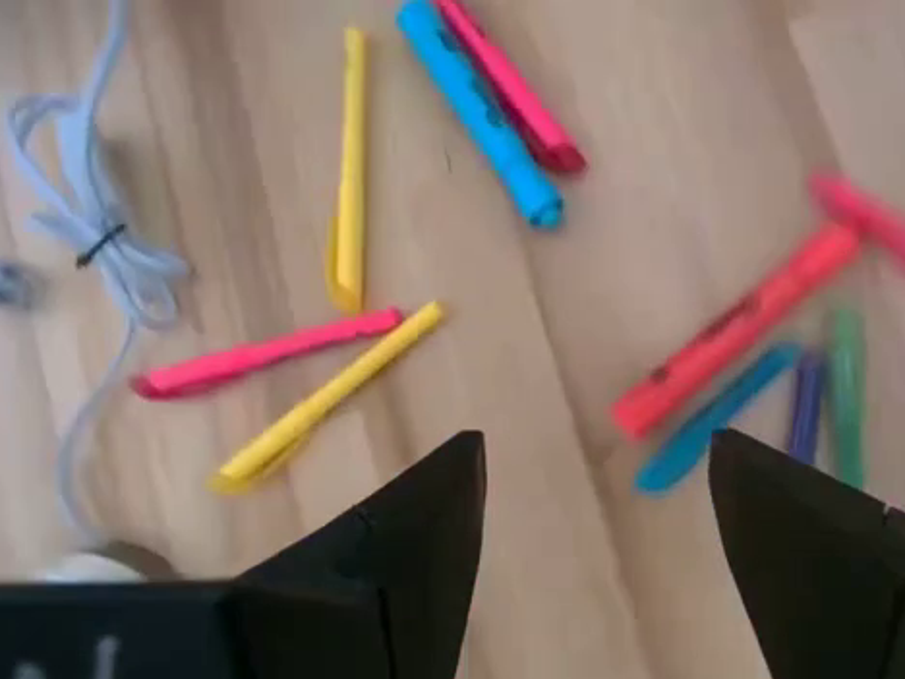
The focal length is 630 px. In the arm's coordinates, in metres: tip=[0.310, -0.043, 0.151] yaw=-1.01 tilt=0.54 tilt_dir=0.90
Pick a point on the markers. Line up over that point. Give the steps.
Markers: at (480, 91)
Where the gripper would land: (646, 456)
Gap right in the picture: about -0.066 m
Gap up in the picture: about 0.157 m
Picture right, in the arm's axes = (cos(yaw), sin(yaw)) = (cos(-1.01), sin(-1.01)) = (0.532, -0.847)
Picture up, in the arm's axes = (-sin(yaw), cos(yaw)) = (0.847, 0.532)
Move = gap right * picture right + gap up * picture up = -0.066 * (0.532, -0.847) + 0.157 * (0.847, 0.532) = (0.098, 0.139) m
Target = tip + move = (0.310, -0.043) + (0.098, 0.139) = (0.408, 0.096) m
Length of the move = sqrt(0.098^2 + 0.139^2) = 0.170 m
Already lined up (within 0.02 m)? 0.170 >= 0.02, so no
